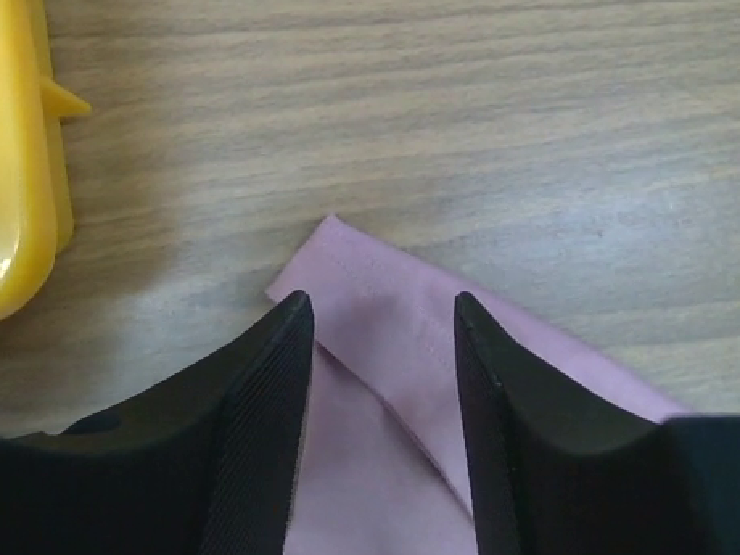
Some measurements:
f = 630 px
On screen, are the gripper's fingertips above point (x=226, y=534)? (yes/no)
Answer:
Yes
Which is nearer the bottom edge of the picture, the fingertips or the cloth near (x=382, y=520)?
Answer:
The cloth near (x=382, y=520)
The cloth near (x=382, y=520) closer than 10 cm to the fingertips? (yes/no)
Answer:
Yes
